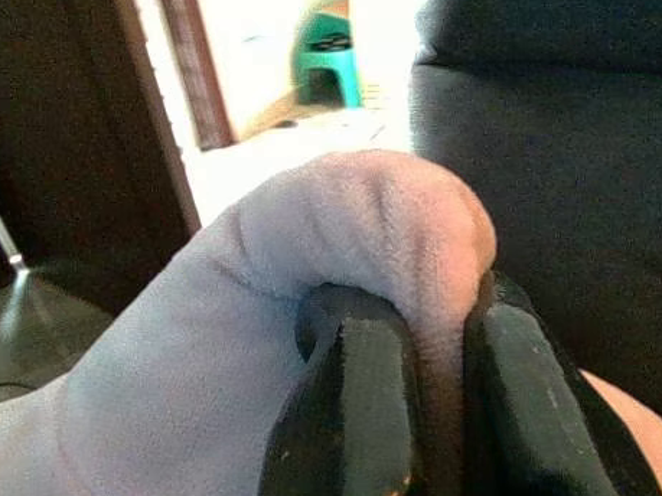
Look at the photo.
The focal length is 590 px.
true distance the pillow at pixel (388, 235) to pixel (388, 273) ... 5 mm
depth margin pixel (146, 424) over the pillow at pixel (388, 235) ... 25 mm
pixel (550, 104) camera range ... 515 mm
deeper object, pixel (224, 492) vs pixel (586, 248) ... pixel (586, 248)
point-to-point distance pixel (550, 104)–pixel (224, 492) ... 497 mm
